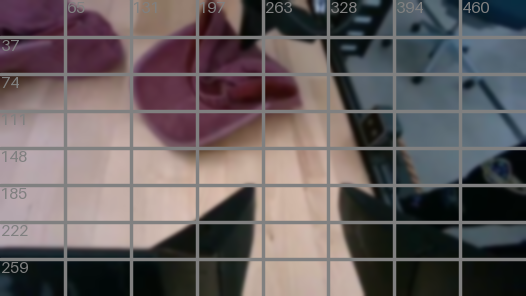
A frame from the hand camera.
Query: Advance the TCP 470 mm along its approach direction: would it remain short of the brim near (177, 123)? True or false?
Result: False.
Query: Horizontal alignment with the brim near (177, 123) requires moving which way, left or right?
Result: Left.
